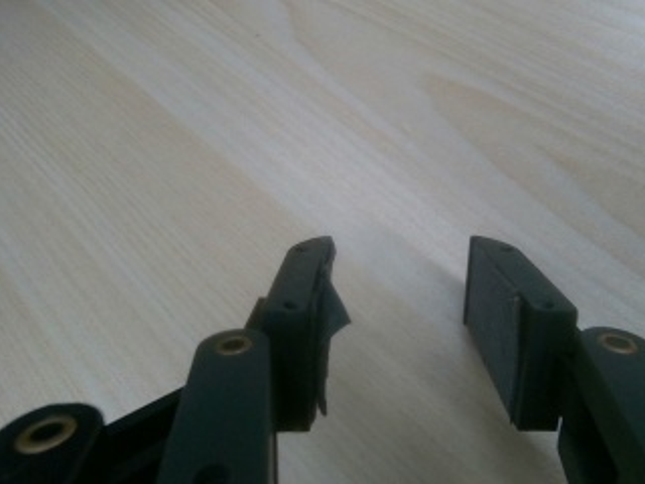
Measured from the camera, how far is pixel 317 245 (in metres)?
0.097

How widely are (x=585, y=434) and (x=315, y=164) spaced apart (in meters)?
0.109

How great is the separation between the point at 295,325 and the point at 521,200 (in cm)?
8.4

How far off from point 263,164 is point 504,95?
0.273 ft

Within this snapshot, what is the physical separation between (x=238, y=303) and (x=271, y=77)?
8.7cm

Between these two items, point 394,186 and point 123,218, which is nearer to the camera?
point 394,186

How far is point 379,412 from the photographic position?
113mm

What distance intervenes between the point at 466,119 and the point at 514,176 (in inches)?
1.00

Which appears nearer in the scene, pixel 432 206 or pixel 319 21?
pixel 432 206

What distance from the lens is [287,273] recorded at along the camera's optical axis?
3.37 inches

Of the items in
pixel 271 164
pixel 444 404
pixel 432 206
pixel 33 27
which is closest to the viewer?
pixel 444 404

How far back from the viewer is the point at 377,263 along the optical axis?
0.128 metres

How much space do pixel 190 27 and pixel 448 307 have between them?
159 millimetres

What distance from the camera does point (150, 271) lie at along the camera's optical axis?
149 millimetres

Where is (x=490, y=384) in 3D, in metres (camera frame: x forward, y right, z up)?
(0.107, 0.042, -0.036)

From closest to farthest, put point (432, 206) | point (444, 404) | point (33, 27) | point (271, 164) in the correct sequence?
point (444, 404) → point (432, 206) → point (271, 164) → point (33, 27)

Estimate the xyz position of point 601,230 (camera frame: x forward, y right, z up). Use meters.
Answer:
(0.113, 0.076, 0.003)

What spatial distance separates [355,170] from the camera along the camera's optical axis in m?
0.142

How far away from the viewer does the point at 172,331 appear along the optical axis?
139 millimetres

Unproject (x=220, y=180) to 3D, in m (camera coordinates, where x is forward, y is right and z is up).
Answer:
(0.155, -0.035, 0.021)

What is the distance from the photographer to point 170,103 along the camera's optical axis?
0.176 meters

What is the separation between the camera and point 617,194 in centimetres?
11.5
